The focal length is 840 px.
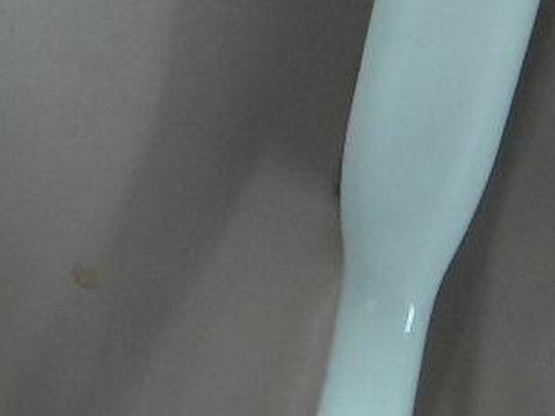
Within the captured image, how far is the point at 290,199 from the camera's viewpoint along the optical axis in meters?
0.278

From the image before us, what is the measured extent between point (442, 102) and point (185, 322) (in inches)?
4.79

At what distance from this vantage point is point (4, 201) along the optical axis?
28.2cm

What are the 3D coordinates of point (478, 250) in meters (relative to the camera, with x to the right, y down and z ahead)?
(0.064, 0.014, 0.279)

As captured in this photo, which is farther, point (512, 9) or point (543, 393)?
point (543, 393)

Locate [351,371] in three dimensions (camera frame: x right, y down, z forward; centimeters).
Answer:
(1.9, 4.3, 22.4)

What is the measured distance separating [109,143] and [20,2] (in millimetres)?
55

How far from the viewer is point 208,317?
0.940 ft

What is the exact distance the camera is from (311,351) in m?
0.288

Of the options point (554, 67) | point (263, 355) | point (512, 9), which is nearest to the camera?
point (512, 9)

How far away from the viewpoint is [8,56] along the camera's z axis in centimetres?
27.3

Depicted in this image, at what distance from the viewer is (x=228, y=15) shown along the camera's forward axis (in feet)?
0.879

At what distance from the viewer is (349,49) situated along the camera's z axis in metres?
0.269

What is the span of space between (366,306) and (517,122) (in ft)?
0.286

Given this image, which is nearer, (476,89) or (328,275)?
(476,89)

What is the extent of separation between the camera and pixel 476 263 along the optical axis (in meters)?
0.280

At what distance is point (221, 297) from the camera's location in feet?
0.936

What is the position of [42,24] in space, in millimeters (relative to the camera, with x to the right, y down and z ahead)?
(-78, -61, 271)

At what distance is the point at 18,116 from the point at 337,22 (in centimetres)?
11.0

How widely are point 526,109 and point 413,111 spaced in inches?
2.76

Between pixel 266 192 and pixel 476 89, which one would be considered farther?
pixel 266 192

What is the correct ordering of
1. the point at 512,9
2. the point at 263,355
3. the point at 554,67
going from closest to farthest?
the point at 512,9, the point at 554,67, the point at 263,355

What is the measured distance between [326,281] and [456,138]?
0.271ft
